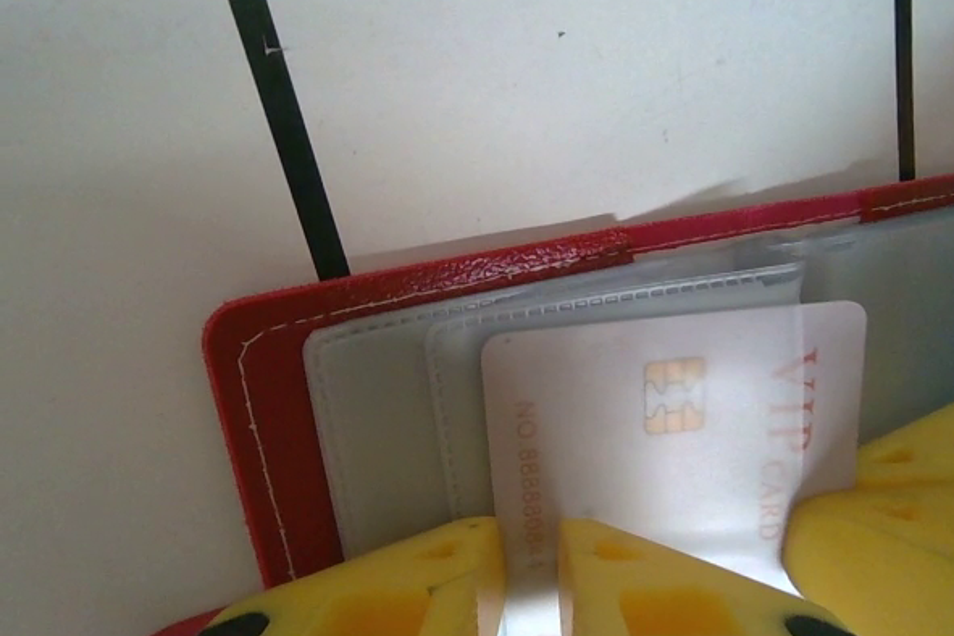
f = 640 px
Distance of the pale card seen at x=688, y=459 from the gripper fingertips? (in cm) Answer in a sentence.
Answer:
The fingertips are 2.7cm from the pale card seen at x=688, y=459.
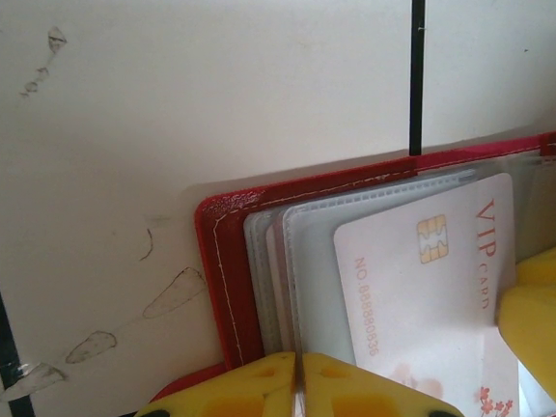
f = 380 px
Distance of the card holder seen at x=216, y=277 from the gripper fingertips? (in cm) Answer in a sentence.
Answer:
The fingertips are 3.1cm from the card holder seen at x=216, y=277.
